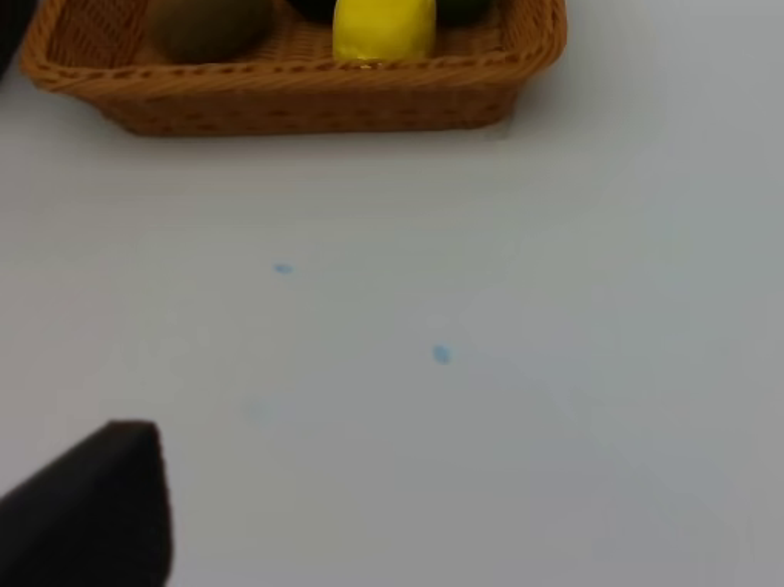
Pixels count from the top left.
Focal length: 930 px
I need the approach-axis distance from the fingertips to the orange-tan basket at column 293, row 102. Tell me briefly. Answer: 39 centimetres in the pointing direction.
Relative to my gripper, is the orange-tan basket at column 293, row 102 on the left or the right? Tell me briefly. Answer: Left.
